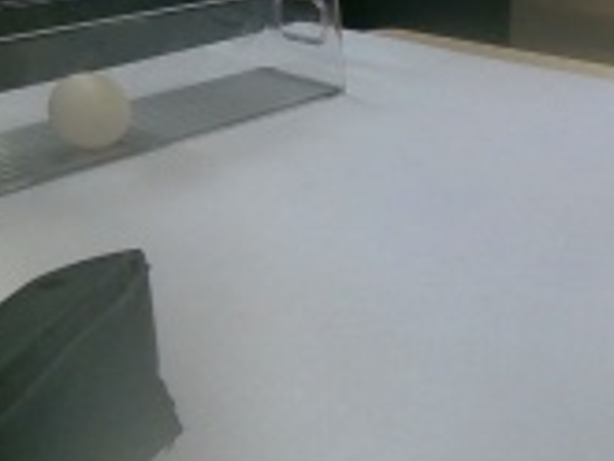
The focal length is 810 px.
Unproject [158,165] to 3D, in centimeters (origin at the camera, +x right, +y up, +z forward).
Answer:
(-7.4, 3.4, 43.9)

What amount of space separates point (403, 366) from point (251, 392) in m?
0.046

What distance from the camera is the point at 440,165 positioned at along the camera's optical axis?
1.300 ft

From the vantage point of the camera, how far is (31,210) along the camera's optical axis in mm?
401

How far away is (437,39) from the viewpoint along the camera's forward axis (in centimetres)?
71.6

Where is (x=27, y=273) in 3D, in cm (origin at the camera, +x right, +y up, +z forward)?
(-10.6, -1.7, 34.1)

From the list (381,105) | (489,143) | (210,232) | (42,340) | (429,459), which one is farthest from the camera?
(381,105)

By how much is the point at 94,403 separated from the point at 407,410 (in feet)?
0.527

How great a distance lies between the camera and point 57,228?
376 millimetres

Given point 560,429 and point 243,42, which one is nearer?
point 560,429

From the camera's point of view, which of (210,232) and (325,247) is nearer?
(325,247)

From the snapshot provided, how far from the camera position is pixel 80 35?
0.412 metres

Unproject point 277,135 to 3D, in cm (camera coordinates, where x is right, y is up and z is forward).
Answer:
(-1.4, 5.3, 46.2)

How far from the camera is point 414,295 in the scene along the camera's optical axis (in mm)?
286

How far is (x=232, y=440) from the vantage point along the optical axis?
229mm

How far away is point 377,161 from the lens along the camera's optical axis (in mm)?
409

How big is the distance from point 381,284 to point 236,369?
0.065 meters

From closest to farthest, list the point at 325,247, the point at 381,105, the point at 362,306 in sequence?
the point at 362,306, the point at 325,247, the point at 381,105

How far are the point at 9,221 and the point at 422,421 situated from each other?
24.0cm

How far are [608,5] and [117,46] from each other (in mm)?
1531

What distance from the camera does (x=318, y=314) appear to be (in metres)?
0.283

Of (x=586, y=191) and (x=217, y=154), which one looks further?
(x=217, y=154)

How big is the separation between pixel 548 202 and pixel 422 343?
0.119 m
